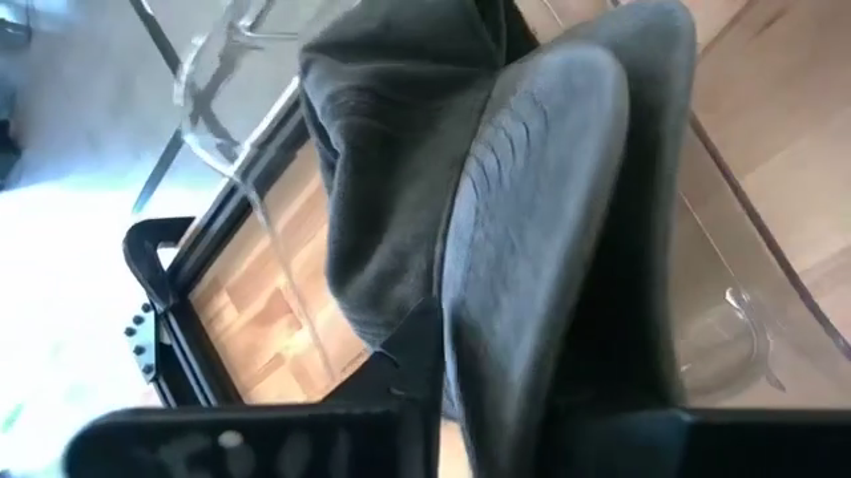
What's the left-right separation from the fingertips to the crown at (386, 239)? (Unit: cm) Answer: With respect to the gripper tips, the lateral displacement of the crown at (386, 239) is 2.8 cm to the left.
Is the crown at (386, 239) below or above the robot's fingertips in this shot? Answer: In the shot, the crown at (386, 239) is above the robot's fingertips.
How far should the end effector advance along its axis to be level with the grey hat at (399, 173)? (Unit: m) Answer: Measured along the approach axis, the fingertips are short of the grey hat at (399, 173) by 0.085 m.
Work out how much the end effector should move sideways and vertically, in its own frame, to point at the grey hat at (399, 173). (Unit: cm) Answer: To line the gripper up with the grey hat at (399, 173) in its own frame, it should move 2.3 cm to the left and 2.1 cm up.
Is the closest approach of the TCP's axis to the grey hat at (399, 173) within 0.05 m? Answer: Yep
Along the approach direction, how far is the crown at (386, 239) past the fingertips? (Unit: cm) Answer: In the pointing direction, the distance still to close between the jaws and the crown at (386, 239) is 7.1 cm.
